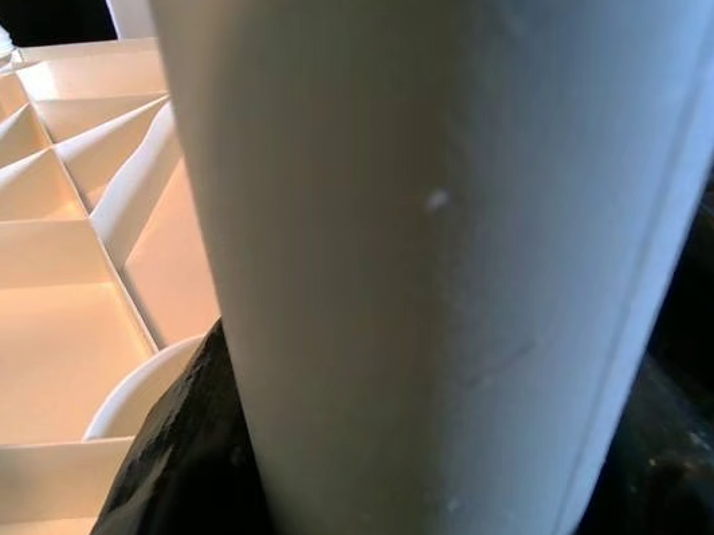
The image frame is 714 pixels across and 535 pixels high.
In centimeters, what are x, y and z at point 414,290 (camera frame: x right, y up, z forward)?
(0.5, -0.2, 5.2)

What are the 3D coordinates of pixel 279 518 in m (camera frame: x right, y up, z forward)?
(-0.009, -0.029, 0.065)

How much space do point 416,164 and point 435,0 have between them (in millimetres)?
13

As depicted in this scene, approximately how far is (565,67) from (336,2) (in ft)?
0.062

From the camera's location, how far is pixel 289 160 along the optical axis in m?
0.050

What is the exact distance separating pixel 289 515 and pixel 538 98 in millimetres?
51

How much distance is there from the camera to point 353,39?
0.141ft

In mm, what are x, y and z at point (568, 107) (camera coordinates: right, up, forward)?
(17, 13, 44)

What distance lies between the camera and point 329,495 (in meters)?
0.058

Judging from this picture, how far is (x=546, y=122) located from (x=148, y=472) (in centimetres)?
5.3

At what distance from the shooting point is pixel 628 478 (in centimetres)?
5.7

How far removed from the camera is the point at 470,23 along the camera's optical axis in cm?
4.0

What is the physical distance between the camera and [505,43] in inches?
1.62

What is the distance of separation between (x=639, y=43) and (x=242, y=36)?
0.033m

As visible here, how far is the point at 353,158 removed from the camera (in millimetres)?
47

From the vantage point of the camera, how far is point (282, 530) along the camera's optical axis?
0.066 metres

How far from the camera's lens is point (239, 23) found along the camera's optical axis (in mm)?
46
